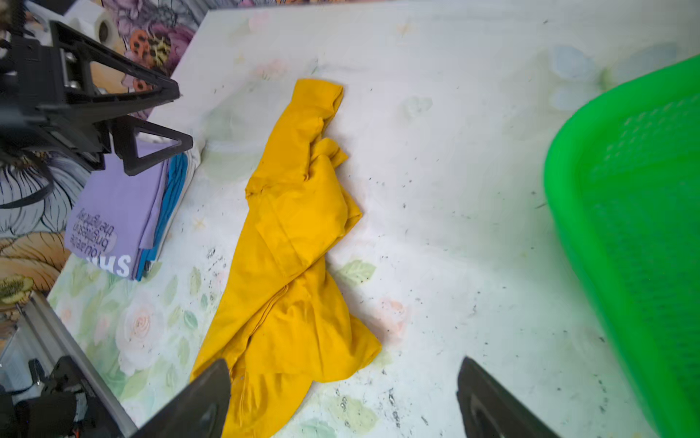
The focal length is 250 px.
**Of pixel (222, 214) and pixel (616, 146), which one is farther from the camera?**
pixel (222, 214)

**Of pixel (74, 326) and pixel (629, 296), which one is farther from the camera?**
pixel (74, 326)

**Of pixel (556, 261) and pixel (217, 130), which one is farther from the camera?**
pixel (217, 130)

**What's the camera's distance to pixel (243, 145)?**
roughly 16.6 inches

